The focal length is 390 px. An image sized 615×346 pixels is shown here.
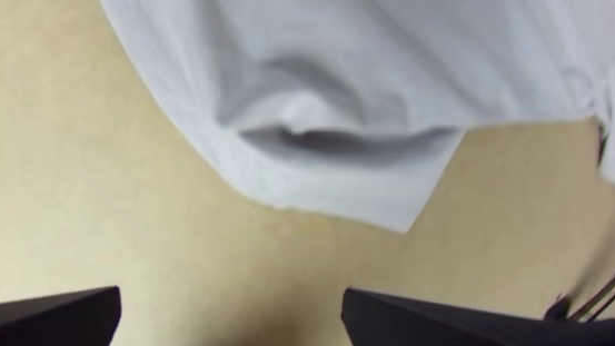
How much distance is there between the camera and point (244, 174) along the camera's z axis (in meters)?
0.209

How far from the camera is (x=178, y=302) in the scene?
210mm

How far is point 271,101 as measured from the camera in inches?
8.11

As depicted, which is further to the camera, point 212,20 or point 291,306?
point 291,306

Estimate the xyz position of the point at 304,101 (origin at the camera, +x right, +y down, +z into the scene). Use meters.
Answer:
(-0.001, -0.039, 0.212)

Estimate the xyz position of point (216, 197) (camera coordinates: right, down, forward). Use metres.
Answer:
(-0.050, 0.013, 0.206)

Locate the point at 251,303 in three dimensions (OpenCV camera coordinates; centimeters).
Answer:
(-3.2, 8.0, 22.5)

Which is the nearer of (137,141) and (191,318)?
(137,141)

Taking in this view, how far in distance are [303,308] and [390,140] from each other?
0.389 ft

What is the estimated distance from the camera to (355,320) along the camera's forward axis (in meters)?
0.101

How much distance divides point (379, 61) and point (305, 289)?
0.480 ft

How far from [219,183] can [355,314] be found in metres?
0.125

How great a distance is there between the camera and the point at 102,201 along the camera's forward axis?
187 millimetres

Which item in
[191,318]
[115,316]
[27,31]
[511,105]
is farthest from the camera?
[511,105]

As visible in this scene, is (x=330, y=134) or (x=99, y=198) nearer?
(x=99, y=198)

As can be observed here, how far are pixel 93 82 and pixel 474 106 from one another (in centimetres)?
23.9

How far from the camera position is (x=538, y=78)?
0.876ft

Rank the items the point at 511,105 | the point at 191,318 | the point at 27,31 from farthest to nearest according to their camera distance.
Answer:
the point at 511,105 > the point at 191,318 > the point at 27,31

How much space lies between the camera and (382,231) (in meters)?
0.243

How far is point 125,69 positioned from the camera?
0.588 ft

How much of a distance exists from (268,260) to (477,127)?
17.0 cm

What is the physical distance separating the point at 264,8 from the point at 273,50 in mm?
24

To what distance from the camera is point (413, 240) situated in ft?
0.827
